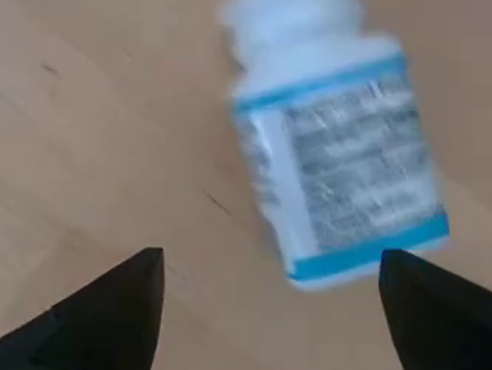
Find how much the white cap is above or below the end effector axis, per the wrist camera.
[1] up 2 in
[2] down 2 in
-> 1
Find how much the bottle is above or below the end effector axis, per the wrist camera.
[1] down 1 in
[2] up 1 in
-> 2
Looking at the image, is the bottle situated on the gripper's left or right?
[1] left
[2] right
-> 2
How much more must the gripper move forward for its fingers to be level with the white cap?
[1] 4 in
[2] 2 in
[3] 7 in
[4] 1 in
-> 2
